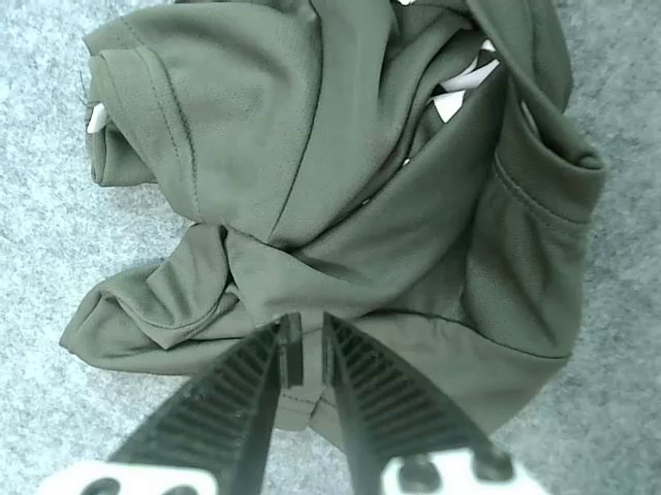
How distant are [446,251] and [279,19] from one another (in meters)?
0.10

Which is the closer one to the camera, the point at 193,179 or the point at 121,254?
the point at 193,179

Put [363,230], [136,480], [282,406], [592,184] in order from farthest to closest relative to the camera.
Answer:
[282,406], [363,230], [592,184], [136,480]

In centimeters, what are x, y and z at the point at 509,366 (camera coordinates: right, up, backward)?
(6.8, -4.4, -17.5)

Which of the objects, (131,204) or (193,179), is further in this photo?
(131,204)

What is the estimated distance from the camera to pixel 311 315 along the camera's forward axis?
17.9 cm

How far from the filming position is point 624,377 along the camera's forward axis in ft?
0.68

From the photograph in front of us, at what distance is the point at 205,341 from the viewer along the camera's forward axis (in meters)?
0.20

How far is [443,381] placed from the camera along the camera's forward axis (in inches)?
7.62

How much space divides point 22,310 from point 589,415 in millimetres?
265

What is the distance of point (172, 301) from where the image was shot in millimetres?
191

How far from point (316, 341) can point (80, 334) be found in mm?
100

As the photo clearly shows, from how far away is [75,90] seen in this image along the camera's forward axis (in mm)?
198

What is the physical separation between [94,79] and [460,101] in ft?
0.42

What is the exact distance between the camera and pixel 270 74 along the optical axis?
0.540 ft

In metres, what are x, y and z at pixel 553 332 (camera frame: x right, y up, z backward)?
(0.078, -0.029, -0.163)

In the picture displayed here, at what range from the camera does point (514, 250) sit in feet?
0.52

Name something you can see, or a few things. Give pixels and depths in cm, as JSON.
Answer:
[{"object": "crumpled olive shirt", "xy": [331, 175], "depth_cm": 15.9}]
